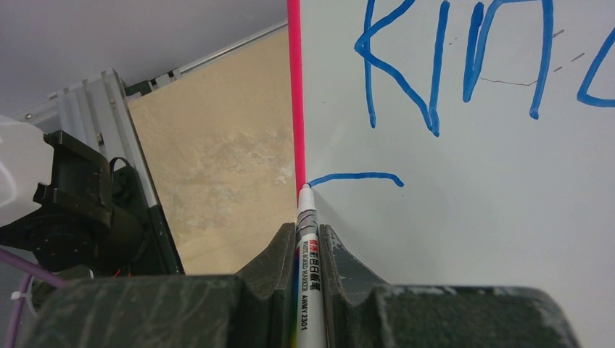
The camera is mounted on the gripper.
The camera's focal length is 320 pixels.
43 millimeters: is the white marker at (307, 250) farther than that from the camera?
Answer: yes
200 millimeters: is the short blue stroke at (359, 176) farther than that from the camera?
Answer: no
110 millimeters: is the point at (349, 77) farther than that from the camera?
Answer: yes
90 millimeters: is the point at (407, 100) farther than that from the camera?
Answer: yes
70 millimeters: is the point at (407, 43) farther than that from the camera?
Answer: yes
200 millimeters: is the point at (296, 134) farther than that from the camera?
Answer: no
